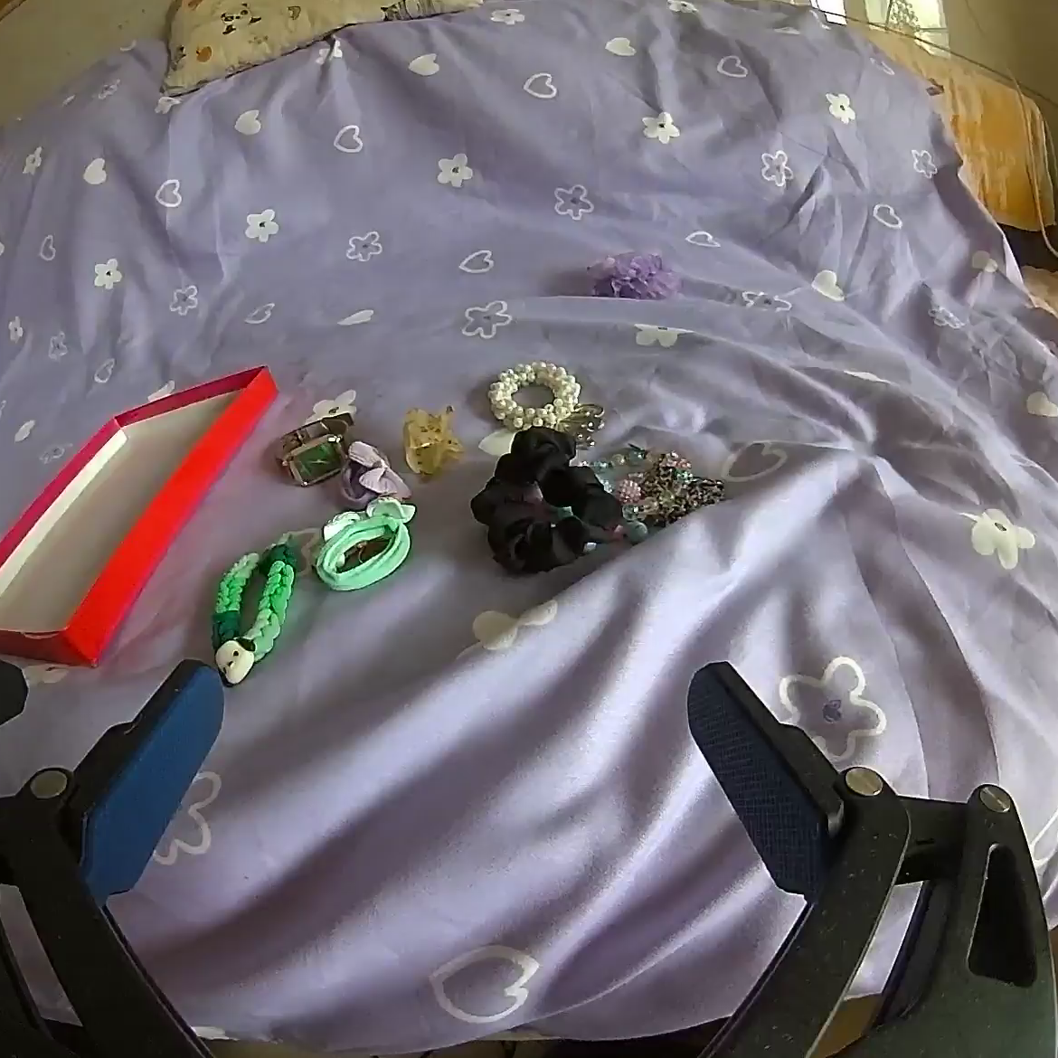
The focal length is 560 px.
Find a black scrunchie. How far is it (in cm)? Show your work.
Position in the image: (534, 480)
Opposite edges: (488, 541), (587, 468)
Apparent size = sqrt((587 - 488)^2 + (541 - 468)^2) = 123 px
Actual size ≈ 5.3 cm
Depth = focal length * actual size / apparent size = 560 * 5.3 / 123 = 24.1 cm
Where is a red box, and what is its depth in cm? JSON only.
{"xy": [62, 578], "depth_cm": 33.6}
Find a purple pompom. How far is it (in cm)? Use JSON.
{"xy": [625, 276], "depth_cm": 41.6}
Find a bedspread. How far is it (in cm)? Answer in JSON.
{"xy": [454, 818], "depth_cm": 14.8}
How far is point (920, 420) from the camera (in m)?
0.236
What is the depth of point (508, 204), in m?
0.568
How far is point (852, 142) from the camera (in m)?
0.422
